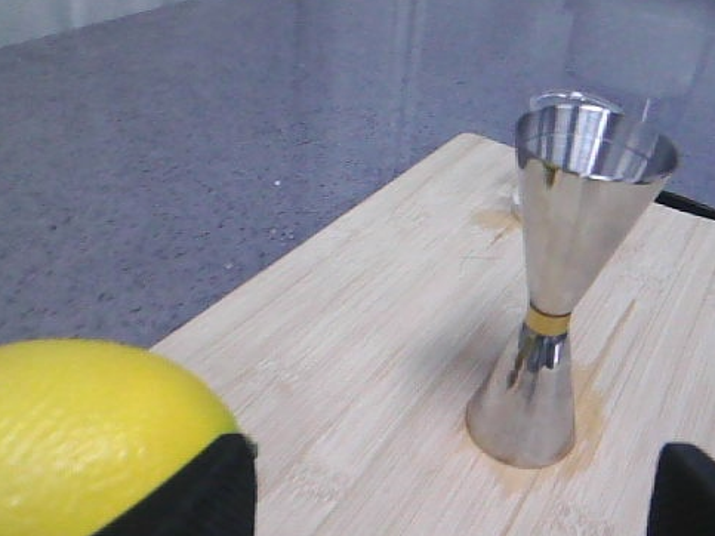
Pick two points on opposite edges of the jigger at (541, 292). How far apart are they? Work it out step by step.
Actual size: about 12.2 cm
Edges: (484, 450), (609, 109)
Size in pixels = sqrt((609 - 484)^2 + (450 - 109)^2) = 363 px
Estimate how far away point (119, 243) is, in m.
0.355
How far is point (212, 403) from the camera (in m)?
0.192
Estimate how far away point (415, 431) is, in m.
0.260
